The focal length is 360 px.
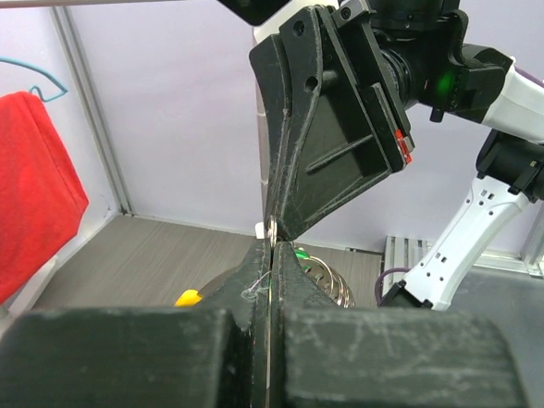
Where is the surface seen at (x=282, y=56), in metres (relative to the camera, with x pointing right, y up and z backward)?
(0.006, 0.081, -0.201)

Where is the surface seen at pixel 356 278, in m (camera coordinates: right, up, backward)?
(0.176, -0.156, -0.749)

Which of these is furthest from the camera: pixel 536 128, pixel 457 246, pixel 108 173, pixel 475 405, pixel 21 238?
pixel 108 173

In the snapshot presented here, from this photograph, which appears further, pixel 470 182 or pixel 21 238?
pixel 470 182

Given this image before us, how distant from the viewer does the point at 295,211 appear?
0.17m

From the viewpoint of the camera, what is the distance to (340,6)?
0.19 m

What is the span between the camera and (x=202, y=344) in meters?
0.04

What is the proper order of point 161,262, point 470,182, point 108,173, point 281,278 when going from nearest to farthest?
point 281,278, point 470,182, point 161,262, point 108,173

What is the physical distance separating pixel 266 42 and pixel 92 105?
0.80m

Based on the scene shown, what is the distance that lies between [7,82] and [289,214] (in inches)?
29.98

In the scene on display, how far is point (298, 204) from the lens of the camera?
16.7 cm

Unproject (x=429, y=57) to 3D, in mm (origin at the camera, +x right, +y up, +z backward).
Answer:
(121, 112, -276)

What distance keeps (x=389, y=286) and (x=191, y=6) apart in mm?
654

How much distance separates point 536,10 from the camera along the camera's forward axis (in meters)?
0.55

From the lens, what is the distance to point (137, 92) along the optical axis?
82.5cm

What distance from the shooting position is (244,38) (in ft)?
2.27

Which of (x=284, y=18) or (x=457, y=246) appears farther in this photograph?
(x=457, y=246)

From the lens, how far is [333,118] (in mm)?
197

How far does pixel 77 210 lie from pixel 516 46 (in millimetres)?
810

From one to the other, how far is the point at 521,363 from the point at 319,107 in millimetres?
619

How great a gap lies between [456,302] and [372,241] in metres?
0.24

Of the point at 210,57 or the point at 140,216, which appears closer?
the point at 210,57

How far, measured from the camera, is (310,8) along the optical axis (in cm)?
18.2
